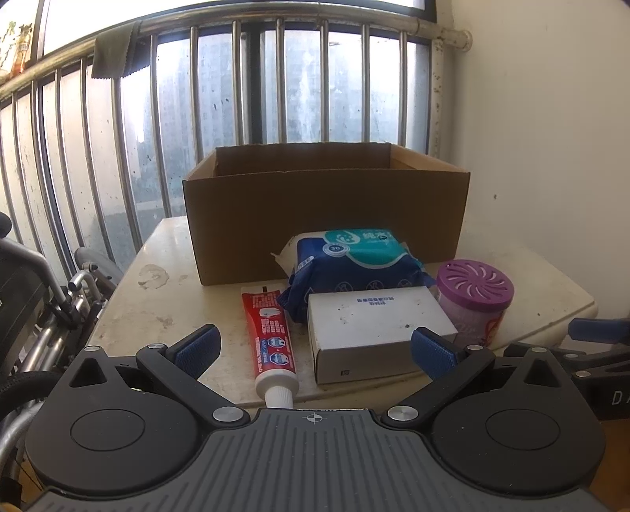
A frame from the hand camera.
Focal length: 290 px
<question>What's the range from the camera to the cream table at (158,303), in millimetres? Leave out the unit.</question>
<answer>238</answer>
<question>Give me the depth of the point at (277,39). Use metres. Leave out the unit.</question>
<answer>0.554</answer>
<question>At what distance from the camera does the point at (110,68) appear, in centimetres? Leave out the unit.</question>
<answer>51.0</answer>
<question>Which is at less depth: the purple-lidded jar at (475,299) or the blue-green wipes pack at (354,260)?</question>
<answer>purple-lidded jar</answer>
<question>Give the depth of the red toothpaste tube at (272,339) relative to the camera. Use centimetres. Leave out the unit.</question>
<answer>16.9</answer>
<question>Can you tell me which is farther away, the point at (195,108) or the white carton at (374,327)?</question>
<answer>point at (195,108)</answer>
